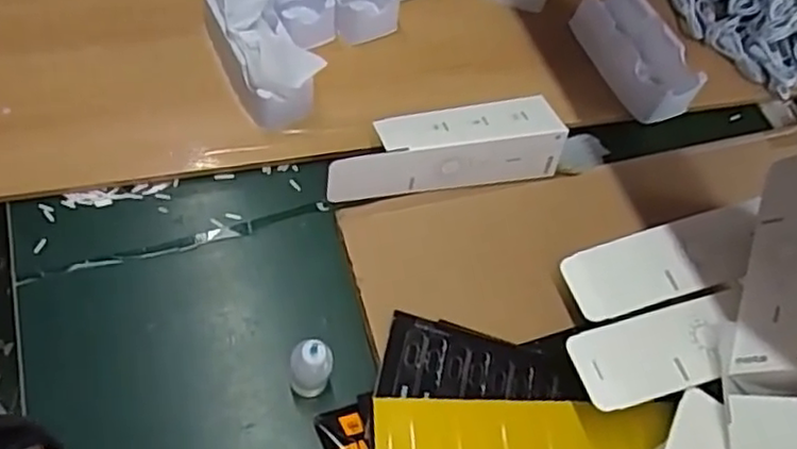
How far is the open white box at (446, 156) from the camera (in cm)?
71.1
